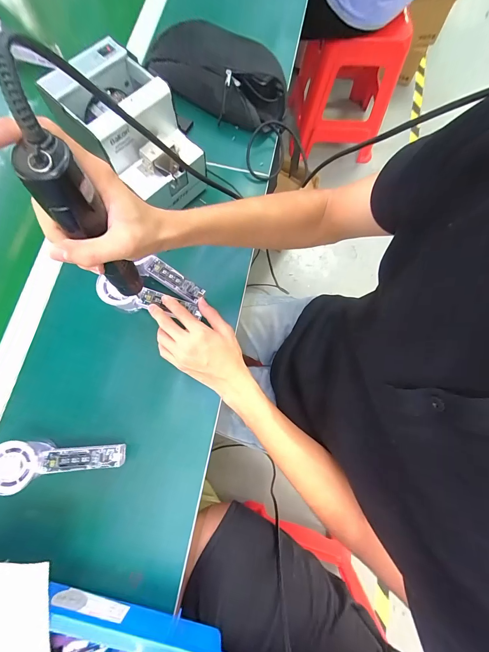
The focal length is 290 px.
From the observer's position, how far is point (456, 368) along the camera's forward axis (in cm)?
18.9

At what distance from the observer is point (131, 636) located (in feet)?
0.981

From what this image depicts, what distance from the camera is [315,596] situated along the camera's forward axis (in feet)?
1.485

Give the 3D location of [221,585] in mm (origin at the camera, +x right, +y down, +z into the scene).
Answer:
(-32, 371, 408)

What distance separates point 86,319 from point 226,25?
1166mm

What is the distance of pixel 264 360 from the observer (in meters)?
0.639

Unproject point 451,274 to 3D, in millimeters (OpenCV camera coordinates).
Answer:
(165, -40, 226)

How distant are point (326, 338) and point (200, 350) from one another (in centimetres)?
23.5

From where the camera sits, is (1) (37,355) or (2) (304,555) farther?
(2) (304,555)

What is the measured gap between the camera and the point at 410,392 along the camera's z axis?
225 mm

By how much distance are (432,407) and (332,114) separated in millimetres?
1886

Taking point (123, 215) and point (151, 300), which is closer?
point (123, 215)

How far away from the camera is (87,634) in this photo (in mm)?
294

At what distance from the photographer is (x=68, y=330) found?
16.52 inches

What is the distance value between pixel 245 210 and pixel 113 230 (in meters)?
0.159

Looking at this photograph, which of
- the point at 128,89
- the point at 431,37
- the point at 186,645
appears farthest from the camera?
the point at 431,37

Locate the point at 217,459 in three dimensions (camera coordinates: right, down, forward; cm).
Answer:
(-10.7, 52.2, 112.2)

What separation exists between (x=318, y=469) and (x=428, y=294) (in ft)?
0.812

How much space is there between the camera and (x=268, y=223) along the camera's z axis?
341 mm

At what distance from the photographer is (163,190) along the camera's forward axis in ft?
1.453

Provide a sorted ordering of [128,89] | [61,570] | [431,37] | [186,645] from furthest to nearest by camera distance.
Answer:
1. [431,37]
2. [128,89]
3. [61,570]
4. [186,645]

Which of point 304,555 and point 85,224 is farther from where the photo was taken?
point 304,555

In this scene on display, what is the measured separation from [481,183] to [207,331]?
0.991 feet
